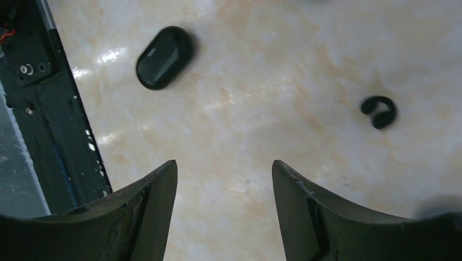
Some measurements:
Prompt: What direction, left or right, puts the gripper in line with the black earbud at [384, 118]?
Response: The answer is right.

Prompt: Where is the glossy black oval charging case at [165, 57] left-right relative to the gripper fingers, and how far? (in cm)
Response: That's 5.5 cm to the left.

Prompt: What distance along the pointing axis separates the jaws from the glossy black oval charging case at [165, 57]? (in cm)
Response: About 10.9 cm.

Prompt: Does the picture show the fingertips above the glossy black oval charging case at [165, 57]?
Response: No.

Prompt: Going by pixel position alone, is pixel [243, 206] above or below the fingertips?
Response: Pixel [243, 206] appears below the fingertips in the image.

